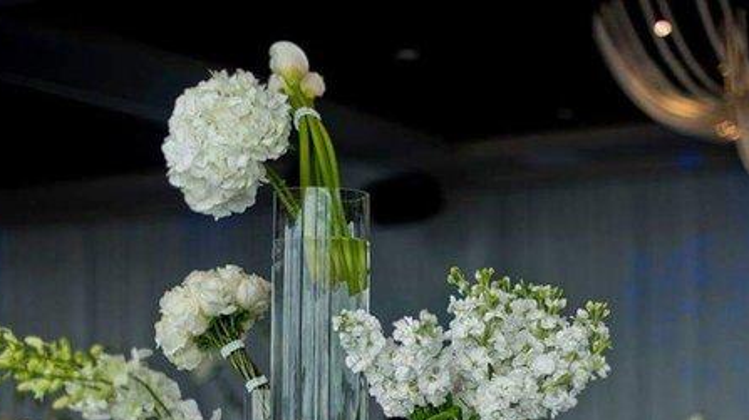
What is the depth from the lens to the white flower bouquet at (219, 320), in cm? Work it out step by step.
Edge pixels: (248, 272), (248, 391)
Real size across the line of sight ≈ 19.0 cm
Apparent size = 391 − 272 = 119 px
Focal length ≈ 1560 px
Distance from the camera = focal length × real size / apparent size = 1560 × 19.0 / 119 = 249.1 cm
